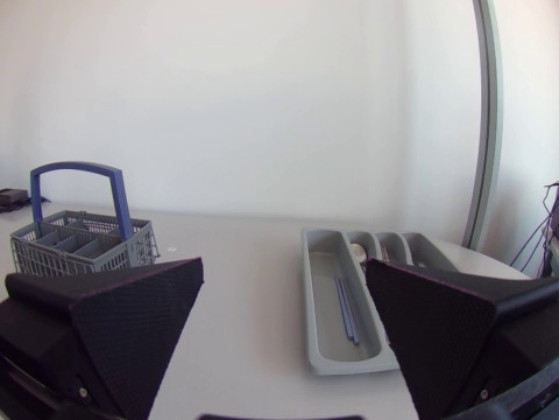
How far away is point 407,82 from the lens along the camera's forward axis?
0.705 metres

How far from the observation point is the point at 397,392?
8.62 inches

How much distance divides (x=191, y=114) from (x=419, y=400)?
2.730 feet

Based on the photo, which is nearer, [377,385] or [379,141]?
[377,385]

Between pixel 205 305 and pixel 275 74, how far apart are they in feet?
2.121

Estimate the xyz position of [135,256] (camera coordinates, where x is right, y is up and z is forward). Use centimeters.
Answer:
(-19.6, -6.5, 32.1)

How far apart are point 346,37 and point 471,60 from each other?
0.495m

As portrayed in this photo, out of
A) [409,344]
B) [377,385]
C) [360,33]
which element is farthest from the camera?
[360,33]

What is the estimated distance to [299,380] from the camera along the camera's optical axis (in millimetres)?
249

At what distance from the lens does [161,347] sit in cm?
6.9

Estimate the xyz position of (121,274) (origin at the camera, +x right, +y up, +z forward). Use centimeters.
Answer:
(-4.4, -1.9, 6.3)

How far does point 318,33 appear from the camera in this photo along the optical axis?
670 mm

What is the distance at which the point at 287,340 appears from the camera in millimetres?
316

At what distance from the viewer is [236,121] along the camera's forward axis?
2.467ft

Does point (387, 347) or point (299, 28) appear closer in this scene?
point (387, 347)

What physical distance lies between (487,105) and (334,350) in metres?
0.688

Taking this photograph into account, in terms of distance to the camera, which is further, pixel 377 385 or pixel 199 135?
pixel 199 135

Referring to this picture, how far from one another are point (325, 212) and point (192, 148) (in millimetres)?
460

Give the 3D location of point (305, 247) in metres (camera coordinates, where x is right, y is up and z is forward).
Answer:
(0.047, -0.068, 0.470)

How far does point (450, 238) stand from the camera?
85.1cm

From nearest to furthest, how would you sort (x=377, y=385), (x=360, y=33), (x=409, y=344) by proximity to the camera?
1. (x=409, y=344)
2. (x=377, y=385)
3. (x=360, y=33)

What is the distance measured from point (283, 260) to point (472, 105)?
2.778 ft

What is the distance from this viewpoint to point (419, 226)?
2.751 ft
